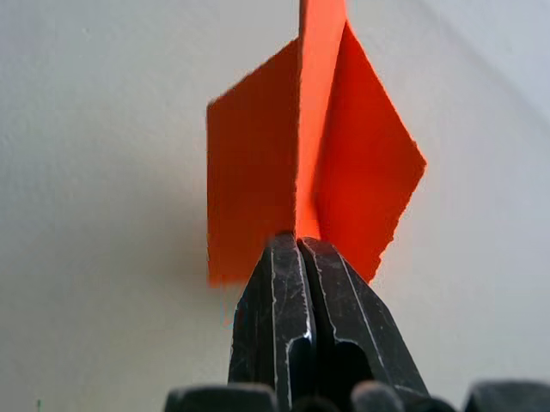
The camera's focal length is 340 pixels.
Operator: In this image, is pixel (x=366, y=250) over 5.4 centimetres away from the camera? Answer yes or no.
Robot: yes
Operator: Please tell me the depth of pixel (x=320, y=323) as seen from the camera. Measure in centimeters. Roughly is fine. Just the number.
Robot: 6
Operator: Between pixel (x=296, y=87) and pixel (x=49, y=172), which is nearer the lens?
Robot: pixel (x=296, y=87)
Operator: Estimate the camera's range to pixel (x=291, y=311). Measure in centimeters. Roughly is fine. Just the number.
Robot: 6
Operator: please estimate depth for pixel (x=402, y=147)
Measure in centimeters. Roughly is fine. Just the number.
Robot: 10
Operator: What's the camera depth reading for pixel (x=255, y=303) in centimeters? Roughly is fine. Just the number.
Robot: 6
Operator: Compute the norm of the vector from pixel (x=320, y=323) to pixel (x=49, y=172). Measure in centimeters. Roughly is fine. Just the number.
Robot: 12
